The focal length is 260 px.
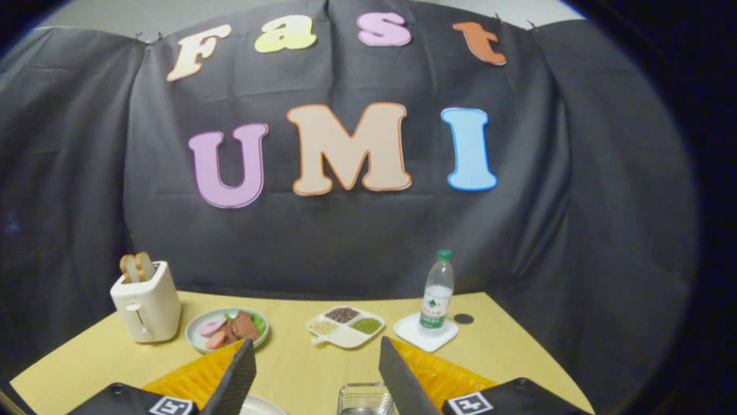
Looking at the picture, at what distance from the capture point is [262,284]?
81.6 centimetres

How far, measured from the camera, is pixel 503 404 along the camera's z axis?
0.179 ft

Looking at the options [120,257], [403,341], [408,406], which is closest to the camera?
[408,406]

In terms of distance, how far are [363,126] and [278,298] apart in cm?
71.8

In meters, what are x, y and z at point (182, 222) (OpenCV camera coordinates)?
(-0.666, 0.041, 0.773)

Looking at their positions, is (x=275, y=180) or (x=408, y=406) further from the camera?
(x=275, y=180)

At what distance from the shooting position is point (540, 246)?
0.743m

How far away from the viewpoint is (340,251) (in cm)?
81.2

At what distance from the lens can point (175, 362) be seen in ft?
1.127

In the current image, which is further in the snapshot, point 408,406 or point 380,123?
point 380,123

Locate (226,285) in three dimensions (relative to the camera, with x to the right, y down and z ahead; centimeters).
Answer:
(-51.1, 31.8, 81.1)

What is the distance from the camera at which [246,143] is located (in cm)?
77.0

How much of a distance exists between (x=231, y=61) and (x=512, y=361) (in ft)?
4.344

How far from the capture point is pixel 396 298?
2.736ft

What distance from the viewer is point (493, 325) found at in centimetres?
55.6

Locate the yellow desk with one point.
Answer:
[301,365]

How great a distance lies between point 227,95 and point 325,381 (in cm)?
100.2

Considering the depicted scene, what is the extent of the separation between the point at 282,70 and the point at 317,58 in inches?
5.03
